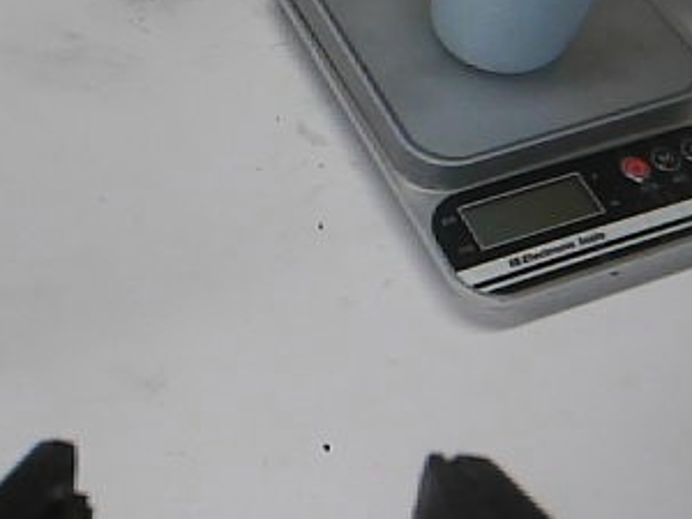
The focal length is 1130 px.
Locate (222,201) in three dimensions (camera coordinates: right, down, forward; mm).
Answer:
(-49, -23, 449)

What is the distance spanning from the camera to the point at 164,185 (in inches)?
17.74

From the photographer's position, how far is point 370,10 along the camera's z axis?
468 millimetres

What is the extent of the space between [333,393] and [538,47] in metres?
0.156

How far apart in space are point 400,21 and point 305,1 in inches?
1.65

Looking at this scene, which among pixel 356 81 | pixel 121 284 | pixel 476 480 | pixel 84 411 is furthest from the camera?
pixel 356 81

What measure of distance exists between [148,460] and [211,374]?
39mm

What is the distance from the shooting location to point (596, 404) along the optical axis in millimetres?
415

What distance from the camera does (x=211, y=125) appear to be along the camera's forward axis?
47.2cm

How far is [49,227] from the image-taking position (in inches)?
17.01

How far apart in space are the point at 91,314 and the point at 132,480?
6.8 centimetres

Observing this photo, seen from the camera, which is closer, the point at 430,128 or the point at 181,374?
the point at 181,374

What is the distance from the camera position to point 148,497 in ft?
1.224

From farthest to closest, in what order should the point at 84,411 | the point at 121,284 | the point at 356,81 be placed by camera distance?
the point at 356,81, the point at 121,284, the point at 84,411

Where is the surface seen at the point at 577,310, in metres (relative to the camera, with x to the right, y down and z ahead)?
(0.088, 0.019, 0.438)

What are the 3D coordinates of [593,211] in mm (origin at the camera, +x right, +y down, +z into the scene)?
(95, -19, 441)

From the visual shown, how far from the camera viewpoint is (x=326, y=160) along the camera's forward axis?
0.467 m

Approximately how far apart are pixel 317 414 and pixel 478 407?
0.191ft

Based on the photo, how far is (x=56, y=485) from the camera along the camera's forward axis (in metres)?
0.107

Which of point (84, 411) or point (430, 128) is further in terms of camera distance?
point (430, 128)

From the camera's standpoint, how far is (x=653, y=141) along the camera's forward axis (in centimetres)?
46.5

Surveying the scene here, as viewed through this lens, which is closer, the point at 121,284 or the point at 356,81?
the point at 121,284

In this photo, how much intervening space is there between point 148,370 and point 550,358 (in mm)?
148
